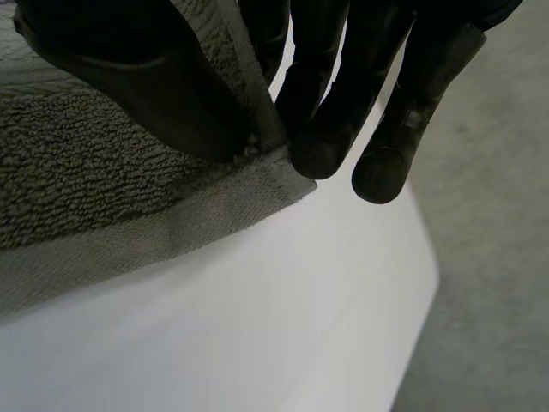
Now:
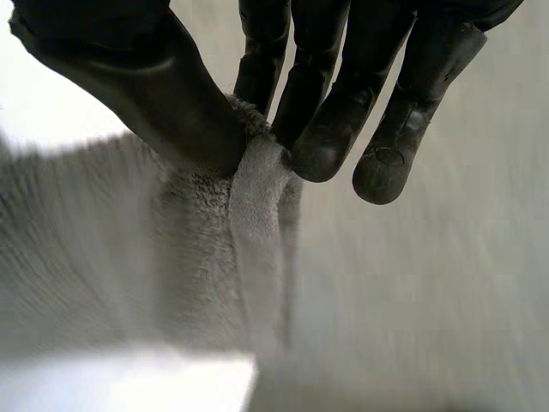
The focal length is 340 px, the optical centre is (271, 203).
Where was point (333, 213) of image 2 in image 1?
[498, 244]
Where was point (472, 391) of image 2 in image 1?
out of view
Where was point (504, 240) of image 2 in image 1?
out of view
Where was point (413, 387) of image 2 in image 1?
out of view
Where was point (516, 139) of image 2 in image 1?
out of view
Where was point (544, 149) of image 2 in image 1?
out of view
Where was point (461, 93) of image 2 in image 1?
out of view
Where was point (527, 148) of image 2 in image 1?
out of view
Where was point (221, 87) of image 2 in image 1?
hidden
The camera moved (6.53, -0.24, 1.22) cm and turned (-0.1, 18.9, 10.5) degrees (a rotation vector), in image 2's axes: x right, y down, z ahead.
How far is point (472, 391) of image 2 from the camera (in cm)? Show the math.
Match in image 1: out of view, so can't triangulate
Estimated depth ~ 70.7 cm
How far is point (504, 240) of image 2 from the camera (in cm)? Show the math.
Match in image 1: out of view, so can't triangulate
Estimated depth ~ 57.2 cm
